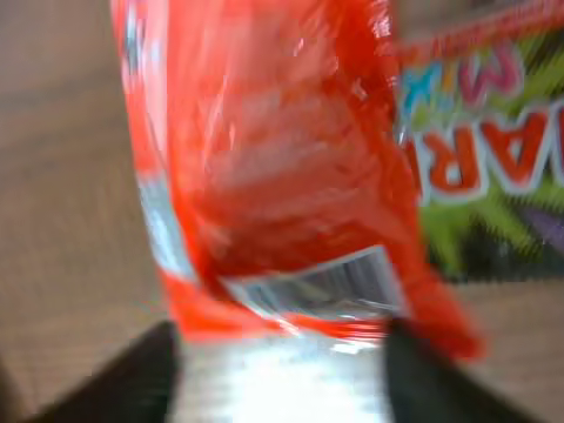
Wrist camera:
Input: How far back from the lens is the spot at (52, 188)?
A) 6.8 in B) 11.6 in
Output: A
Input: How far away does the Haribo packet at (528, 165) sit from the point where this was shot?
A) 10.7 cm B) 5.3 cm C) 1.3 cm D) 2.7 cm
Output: A
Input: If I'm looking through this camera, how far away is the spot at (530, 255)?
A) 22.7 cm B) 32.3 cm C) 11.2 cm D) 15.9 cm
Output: C
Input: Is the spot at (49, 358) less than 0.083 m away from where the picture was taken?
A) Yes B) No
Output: B
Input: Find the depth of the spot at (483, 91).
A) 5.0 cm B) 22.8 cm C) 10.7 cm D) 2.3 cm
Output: C
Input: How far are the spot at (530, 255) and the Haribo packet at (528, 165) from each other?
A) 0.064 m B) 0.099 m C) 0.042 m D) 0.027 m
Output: D
